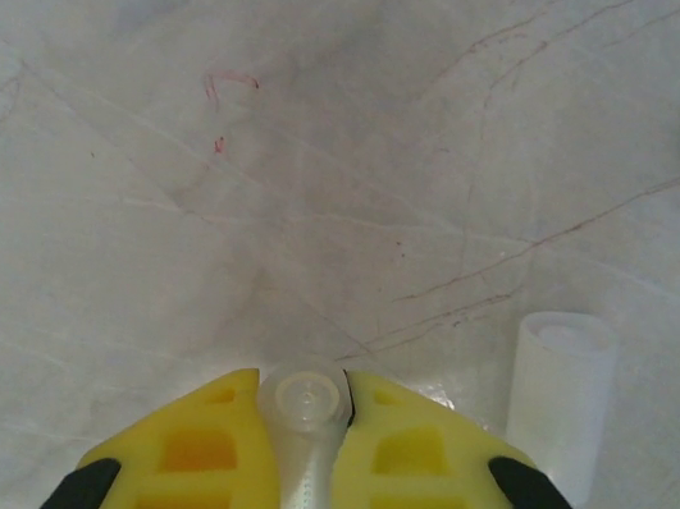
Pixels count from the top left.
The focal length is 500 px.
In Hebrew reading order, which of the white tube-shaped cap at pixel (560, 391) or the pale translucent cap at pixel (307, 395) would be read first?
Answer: The white tube-shaped cap.
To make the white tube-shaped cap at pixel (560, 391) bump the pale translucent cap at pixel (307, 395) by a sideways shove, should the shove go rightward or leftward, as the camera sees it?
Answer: Leftward.
